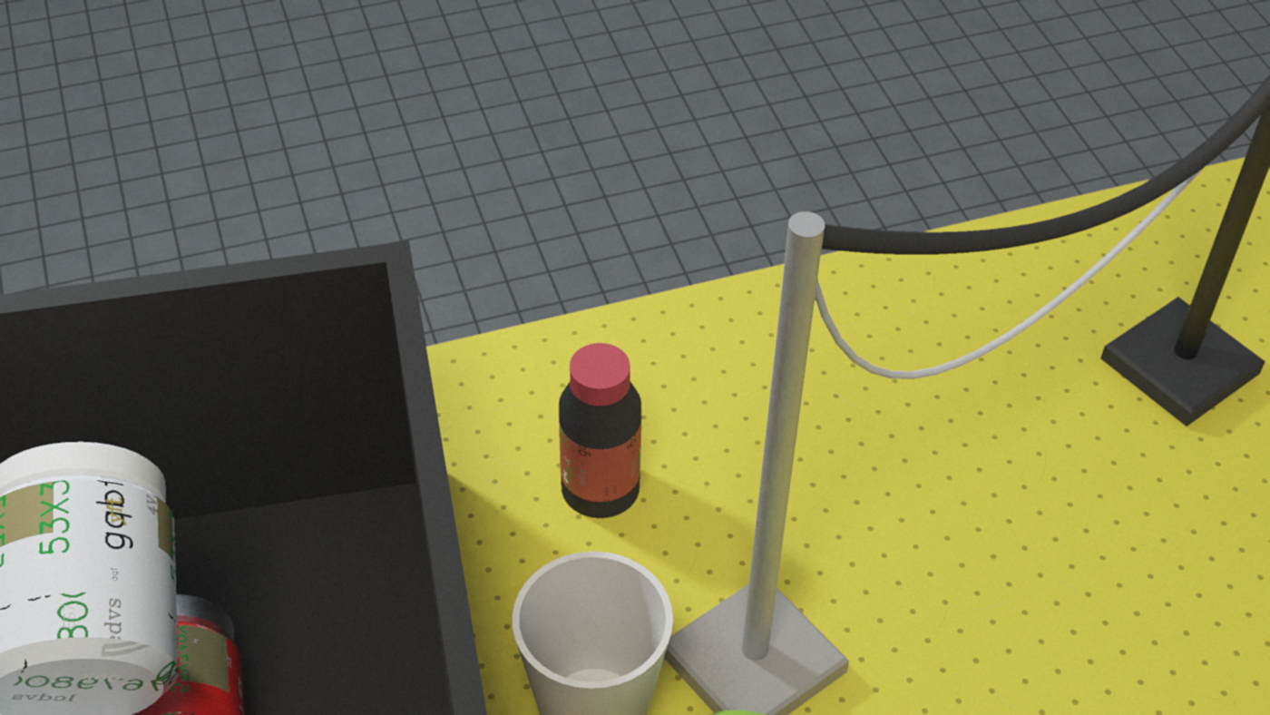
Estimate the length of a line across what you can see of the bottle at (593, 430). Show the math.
True size ≈ 4.1 cm
Endpoints: (559, 430), (640, 430)
Size in the image = 640 - 559 = 81 px
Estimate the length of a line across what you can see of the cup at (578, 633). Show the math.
True size ≈ 7.0 cm
Endpoints: (514, 633), (669, 633)
Size in the image = 669 - 514 = 155 px
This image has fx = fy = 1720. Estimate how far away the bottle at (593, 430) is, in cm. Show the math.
Depth = focal length × true size / size in the image = 1720 × 4.1 / 81 = 87.1 cm
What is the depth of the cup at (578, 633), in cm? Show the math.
Depth = focal length × true size / size in the image = 1720 × 7.0 / 155 = 77.7 cm
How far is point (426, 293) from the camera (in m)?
2.12
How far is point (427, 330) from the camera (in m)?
2.08
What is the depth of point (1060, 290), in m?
1.02
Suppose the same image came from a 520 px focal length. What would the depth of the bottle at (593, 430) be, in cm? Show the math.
Depth = focal length × true size / size in the image = 520 × 4.1 / 81 = 26.3 cm
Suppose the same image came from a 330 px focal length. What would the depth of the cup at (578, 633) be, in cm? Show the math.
Depth = focal length × true size / size in the image = 330 × 7.0 / 155 = 14.9 cm
